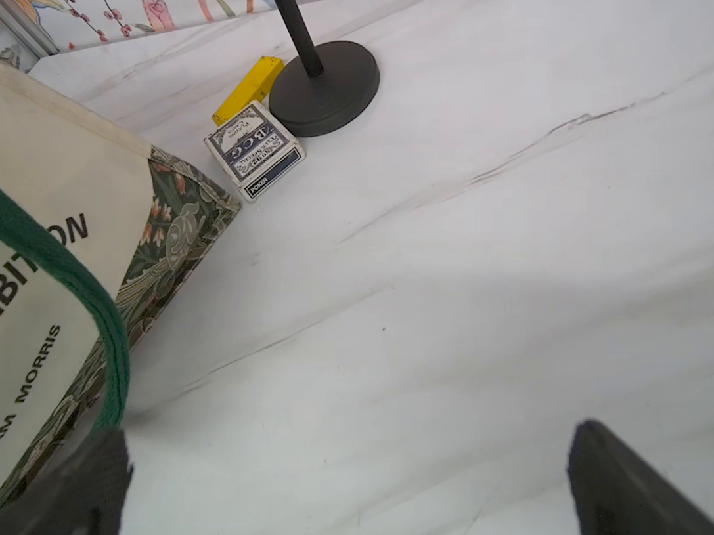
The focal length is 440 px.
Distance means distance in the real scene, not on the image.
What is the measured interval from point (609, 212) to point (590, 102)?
9.0 centimetres

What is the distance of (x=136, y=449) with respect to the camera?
0.994 feet

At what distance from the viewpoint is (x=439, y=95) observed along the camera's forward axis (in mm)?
365

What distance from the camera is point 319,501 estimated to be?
0.833 feet

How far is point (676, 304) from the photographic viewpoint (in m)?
0.24

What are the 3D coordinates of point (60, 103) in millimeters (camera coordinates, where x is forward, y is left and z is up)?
(230, 164, 85)

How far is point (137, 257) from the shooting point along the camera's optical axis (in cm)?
26.8

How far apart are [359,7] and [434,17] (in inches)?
3.86

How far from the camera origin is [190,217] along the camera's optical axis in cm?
31.3

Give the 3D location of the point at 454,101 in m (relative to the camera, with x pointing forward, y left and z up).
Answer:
(0.356, -0.081, 0.130)

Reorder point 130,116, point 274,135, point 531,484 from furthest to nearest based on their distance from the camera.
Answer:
point 130,116 > point 274,135 > point 531,484

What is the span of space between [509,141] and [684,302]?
0.472ft

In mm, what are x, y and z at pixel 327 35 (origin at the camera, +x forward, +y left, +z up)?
(458, 33, 239)

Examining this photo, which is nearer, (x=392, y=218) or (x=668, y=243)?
(x=668, y=243)

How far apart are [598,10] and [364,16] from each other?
0.23 metres

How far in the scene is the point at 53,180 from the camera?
221mm

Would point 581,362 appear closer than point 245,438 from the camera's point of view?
Yes

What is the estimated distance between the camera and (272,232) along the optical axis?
353mm

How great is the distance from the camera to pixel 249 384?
29.8cm

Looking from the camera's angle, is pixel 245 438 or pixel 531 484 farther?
pixel 245 438

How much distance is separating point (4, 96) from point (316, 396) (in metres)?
0.23

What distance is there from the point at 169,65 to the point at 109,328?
1.442 ft

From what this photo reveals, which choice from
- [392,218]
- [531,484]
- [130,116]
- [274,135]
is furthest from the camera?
[130,116]
